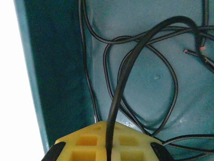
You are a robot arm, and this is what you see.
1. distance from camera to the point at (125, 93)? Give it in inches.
5.3 in or so.
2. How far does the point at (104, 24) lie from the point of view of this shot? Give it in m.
Estimated at 0.117 m.
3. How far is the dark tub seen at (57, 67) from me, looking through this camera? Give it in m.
I'd estimate 0.092 m.
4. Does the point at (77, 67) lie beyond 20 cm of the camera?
No
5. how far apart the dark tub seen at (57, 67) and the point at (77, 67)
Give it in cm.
It's about 2.6 cm.
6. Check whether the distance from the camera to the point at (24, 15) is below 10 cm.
Yes
